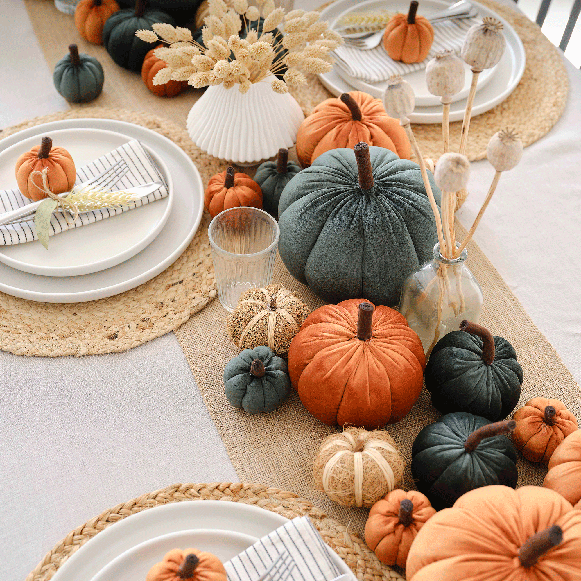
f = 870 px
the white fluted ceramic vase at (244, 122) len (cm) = 14.9
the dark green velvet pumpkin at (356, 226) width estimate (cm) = 17.9
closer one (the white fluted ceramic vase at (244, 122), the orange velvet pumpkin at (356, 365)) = orange velvet pumpkin
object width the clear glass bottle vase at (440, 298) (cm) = 8.6
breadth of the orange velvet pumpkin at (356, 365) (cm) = 13.6
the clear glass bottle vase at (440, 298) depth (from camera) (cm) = 89.3
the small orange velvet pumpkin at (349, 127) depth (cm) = 104.9
